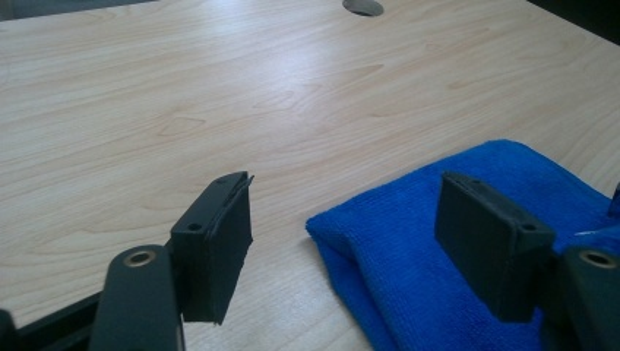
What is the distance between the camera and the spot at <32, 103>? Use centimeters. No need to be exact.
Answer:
It's about 21 centimeters away.
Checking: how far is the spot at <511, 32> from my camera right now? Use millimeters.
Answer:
Close to 373 millimeters.
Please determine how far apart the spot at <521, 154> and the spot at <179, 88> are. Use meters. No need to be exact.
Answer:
That's roughly 0.24 meters.
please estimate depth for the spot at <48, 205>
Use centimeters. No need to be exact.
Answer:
Close to 17 centimeters.
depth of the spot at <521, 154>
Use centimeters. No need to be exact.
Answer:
Maybe 20 centimeters.
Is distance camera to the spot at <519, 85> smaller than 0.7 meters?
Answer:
yes
